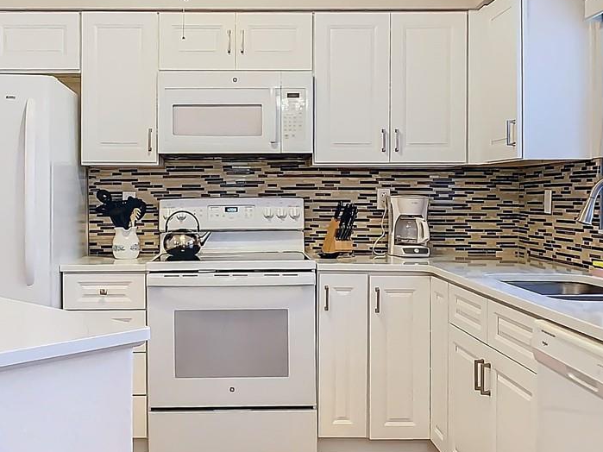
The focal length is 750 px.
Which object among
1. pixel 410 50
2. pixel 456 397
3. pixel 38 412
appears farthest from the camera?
pixel 410 50

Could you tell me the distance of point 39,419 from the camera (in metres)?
1.46

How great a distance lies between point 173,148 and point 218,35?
0.58 metres

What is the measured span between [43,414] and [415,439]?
2.24 meters

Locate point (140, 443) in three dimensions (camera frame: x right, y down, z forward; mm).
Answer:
(-720, 963, 3271)

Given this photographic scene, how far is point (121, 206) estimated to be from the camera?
3569 millimetres

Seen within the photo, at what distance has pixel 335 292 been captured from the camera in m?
3.35

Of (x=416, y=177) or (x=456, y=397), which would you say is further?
(x=416, y=177)

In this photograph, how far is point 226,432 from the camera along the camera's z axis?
3.27 m

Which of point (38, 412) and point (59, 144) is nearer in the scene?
point (38, 412)

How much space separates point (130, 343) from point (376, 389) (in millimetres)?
1916

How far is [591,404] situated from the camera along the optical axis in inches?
71.0

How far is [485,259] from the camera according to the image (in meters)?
3.92

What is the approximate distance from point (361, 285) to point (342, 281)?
0.29ft

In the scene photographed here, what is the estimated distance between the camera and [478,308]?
2803 mm

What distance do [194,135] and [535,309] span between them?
1.86 m

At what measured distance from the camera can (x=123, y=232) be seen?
352 centimetres

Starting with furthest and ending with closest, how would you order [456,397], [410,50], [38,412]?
[410,50], [456,397], [38,412]

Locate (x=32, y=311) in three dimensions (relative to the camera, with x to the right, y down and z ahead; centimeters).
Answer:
(-69, 22, 185)

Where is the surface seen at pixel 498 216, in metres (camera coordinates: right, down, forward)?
(1.00, -0.05, 3.97)

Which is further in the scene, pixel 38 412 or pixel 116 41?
pixel 116 41

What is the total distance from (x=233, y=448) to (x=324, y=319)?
0.69m

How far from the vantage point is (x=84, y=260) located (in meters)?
3.48
